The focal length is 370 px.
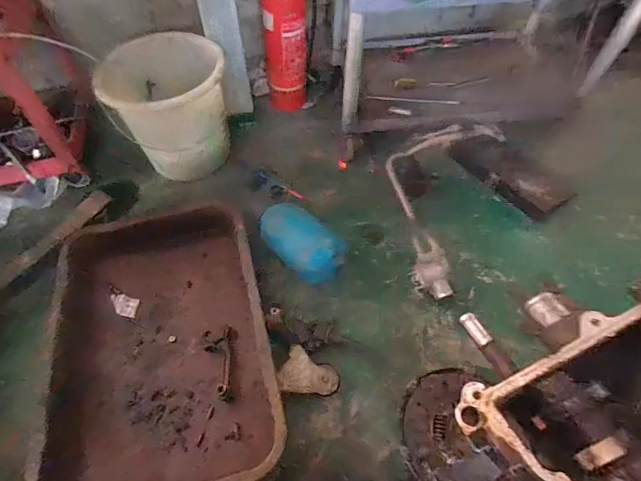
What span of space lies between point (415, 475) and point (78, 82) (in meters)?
1.362

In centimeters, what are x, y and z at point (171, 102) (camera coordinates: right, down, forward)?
(-33.9, -31.4, 80.9)

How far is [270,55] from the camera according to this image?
1124 mm

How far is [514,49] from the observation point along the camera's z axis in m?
1.054

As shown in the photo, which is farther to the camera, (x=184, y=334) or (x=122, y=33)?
(x=122, y=33)

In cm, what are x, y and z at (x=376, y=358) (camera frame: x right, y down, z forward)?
(11.5, 24.7, 78.0)

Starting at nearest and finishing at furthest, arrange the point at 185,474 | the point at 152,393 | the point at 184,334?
1. the point at 185,474
2. the point at 152,393
3. the point at 184,334

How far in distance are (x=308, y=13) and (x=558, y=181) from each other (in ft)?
2.826

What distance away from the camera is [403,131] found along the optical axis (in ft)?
3.614

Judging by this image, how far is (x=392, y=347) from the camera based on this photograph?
79.0 centimetres

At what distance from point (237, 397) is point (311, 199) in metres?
0.580

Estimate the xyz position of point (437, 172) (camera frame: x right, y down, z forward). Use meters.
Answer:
(0.330, -0.193, 1.075)

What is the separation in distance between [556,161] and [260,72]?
3.188 ft

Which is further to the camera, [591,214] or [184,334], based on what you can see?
[591,214]

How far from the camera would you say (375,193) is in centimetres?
114.2

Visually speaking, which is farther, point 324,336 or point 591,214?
point 591,214

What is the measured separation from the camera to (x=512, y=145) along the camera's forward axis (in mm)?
1114

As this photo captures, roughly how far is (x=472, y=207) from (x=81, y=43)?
1262mm

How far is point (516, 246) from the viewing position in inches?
38.16

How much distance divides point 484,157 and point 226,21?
0.788 metres

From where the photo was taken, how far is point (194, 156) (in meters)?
1.000

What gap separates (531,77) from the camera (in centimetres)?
106.8

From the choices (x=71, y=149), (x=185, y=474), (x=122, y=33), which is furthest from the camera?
(x=122, y=33)
